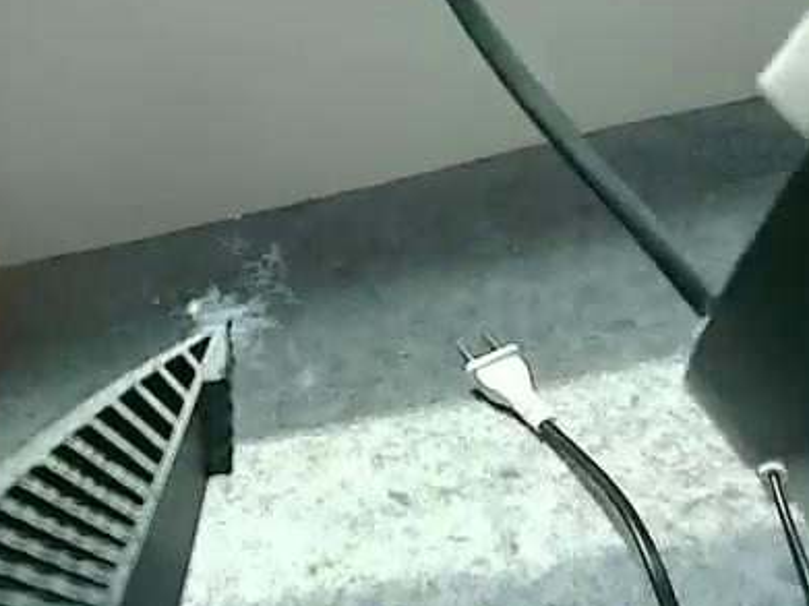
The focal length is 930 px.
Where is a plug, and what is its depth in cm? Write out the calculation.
Pixel: (497, 371)
Edge pixels: (488, 352), (533, 431)
Span in pixels = √((533 − 488)² + (431 − 352)²) = 91 px
True span ≈ 3.5 cm
Distance from the camera = focal length × true span ÷ span in pixels = 930 × 3.5 ÷ 91 = 35.8 cm
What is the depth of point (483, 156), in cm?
52.4
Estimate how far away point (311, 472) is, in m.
0.360
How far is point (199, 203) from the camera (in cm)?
53.2
